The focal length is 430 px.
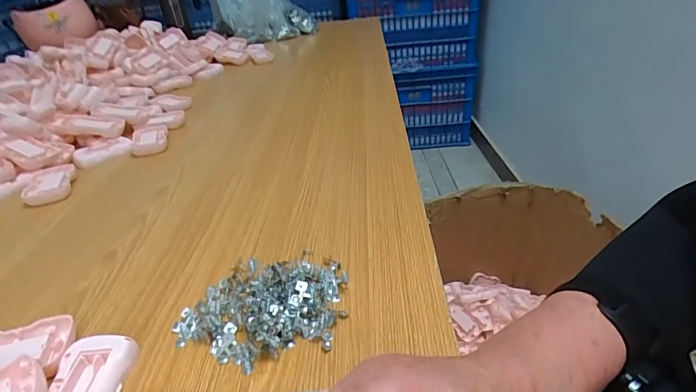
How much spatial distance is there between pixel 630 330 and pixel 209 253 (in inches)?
14.46

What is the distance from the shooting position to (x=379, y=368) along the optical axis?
0.20m

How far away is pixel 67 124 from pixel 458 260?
0.96 metres

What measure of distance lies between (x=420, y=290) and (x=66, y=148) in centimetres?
62.6

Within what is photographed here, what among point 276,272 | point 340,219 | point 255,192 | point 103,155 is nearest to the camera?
point 276,272

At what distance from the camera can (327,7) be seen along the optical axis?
1822 mm

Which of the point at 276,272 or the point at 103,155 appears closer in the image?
the point at 276,272

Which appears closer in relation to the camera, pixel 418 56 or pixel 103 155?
pixel 103 155

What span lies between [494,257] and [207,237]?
937mm

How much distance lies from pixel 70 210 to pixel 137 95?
0.40m

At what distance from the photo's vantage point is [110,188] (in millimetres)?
592

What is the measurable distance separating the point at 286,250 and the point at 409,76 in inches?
63.48

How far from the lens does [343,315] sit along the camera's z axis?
358mm

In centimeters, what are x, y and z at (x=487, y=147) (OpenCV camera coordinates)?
(65.7, -22.6, 200.5)

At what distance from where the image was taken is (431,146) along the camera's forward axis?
2.24 m

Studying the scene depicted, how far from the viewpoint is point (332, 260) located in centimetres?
41.3

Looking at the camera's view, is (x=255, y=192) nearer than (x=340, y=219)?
No

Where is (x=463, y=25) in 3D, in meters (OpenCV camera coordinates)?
(0.485, -0.717, 1.790)

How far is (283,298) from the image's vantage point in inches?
14.00

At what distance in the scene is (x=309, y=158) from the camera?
0.64m

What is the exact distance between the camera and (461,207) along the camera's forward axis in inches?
42.79

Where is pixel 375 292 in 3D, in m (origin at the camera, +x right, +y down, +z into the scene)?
(0.025, 0.087, 0.383)

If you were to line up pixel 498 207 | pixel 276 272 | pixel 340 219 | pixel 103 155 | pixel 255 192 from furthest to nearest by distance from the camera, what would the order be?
pixel 498 207
pixel 103 155
pixel 255 192
pixel 340 219
pixel 276 272
